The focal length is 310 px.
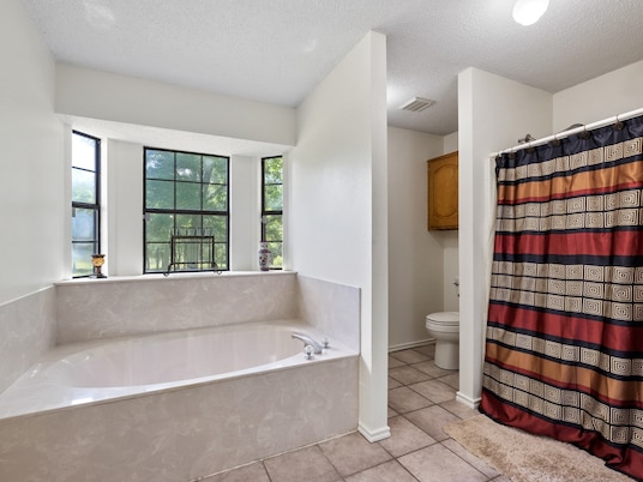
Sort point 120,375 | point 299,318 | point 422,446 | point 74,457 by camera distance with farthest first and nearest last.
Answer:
point 299,318 > point 120,375 > point 422,446 > point 74,457

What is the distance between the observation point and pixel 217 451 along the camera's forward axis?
63.7 inches

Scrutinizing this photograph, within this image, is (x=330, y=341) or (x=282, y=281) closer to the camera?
(x=330, y=341)

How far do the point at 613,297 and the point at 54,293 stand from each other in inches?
135

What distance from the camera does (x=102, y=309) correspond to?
2309mm

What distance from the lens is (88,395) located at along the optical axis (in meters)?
1.45

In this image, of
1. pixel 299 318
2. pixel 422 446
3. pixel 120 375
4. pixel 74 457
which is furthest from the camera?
pixel 299 318

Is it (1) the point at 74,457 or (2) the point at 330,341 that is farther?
(2) the point at 330,341

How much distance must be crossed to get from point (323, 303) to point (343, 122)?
133 cm

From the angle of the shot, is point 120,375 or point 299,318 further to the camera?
point 299,318

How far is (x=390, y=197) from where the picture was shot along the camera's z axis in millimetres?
3435

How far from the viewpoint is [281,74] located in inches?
92.5

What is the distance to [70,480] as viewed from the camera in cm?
135

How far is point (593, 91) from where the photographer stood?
2415 millimetres

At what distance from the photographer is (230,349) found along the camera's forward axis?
99.1 inches

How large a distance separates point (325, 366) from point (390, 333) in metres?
1.73

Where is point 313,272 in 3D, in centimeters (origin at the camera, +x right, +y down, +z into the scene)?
(-7, 26, 259)

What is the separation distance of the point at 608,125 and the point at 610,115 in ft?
2.75

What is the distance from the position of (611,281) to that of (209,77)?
289 cm

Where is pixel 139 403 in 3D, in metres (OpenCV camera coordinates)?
(-0.87, 0.78, 1.47)

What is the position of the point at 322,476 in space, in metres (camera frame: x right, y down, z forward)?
(0.00, 1.20, 1.59)

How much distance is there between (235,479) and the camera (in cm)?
158

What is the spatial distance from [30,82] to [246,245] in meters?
1.93
